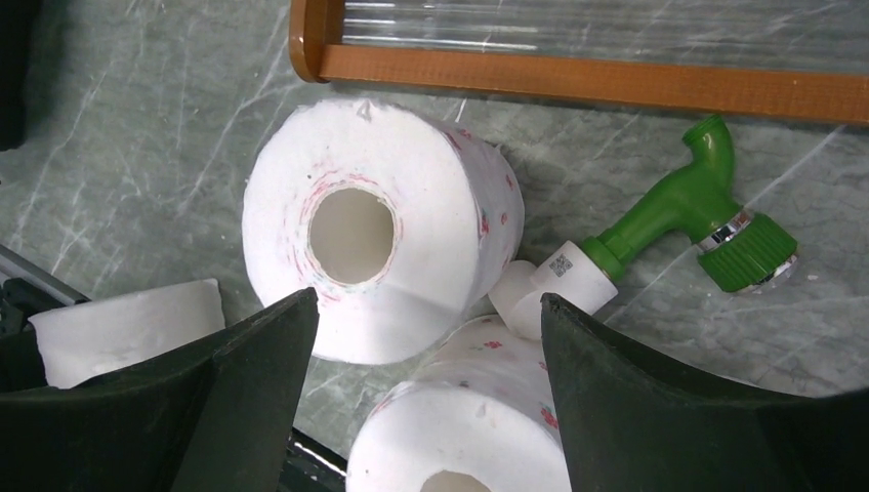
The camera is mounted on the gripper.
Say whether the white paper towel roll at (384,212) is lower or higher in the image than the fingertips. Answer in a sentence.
The white paper towel roll at (384,212) is higher in the image.
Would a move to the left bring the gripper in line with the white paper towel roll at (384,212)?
yes
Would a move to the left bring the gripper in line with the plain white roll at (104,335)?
yes
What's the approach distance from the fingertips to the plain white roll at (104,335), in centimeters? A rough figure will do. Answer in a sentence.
The forward offset of the plain white roll at (104,335) from the gripper's fingertips along the approach axis is 5 cm.
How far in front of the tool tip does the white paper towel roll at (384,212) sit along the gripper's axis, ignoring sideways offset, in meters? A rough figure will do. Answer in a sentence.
The forward offset of the white paper towel roll at (384,212) from the gripper's fingertips along the approach axis is 0.04 m.
